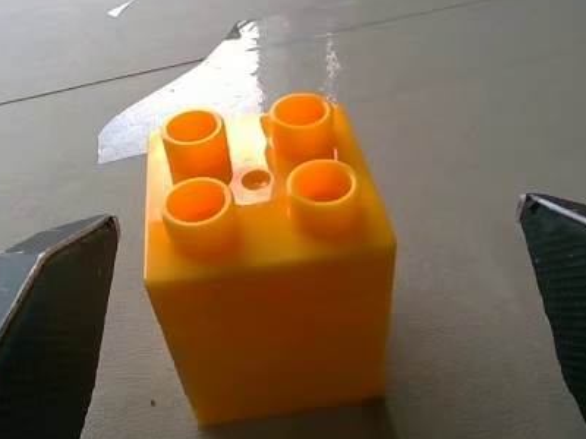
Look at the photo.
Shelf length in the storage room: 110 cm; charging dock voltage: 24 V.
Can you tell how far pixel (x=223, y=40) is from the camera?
Pixel (x=223, y=40) lies at roughly 0.196 metres from the camera.
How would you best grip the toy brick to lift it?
Squeeze its flat opposite sides
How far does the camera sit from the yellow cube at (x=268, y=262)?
Measured from the camera, the yellow cube at (x=268, y=262) is 0.075 metres away.
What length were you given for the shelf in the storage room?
110 cm
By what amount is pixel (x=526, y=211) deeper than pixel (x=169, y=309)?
The extra depth of pixel (x=526, y=211) over pixel (x=169, y=309) is 0.025 metres.
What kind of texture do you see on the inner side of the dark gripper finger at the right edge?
Fine ridges or a grid-like texture
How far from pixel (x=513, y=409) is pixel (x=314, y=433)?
The direct distance between pixel (x=314, y=433) and pixel (x=513, y=409) works out to 0.032 metres.
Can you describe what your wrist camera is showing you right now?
A yellow-orange toy building block with four hollow round studs on top sits on a grey surface. Dark gripper fingers are visible at the left and right edges. Behind the block, there is a shiny, pale patch on the surface.
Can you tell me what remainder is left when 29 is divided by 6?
Dividing 29 by 6 leaves a remainder of 5.
